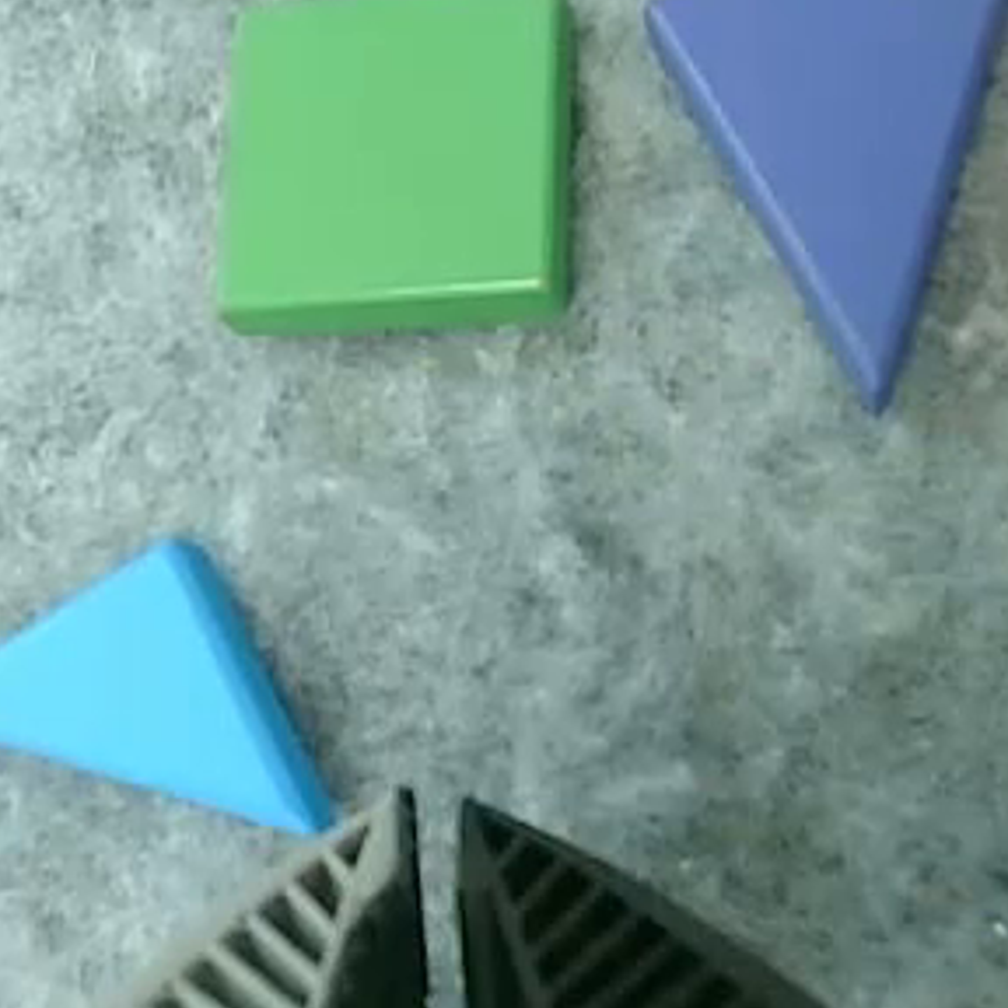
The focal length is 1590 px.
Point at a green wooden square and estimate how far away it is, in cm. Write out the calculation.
Pixel: (397, 152)
Endpoints: (221, 163), (571, 151)
Size in pixels = sqrt((571 - 221)^2 + (163 - 151)^2) = 350 px
True size ≈ 3.7 cm
Distance = focal length * true size / size in pixels = 1590 * 3.7 / 350 = 16.8 cm
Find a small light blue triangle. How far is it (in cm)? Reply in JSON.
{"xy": [131, 687], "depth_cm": 16.2}
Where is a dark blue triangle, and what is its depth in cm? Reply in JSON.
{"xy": [880, 57], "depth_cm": 15.9}
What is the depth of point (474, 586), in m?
0.165
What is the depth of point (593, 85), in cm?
17.1
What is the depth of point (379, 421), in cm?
16.7
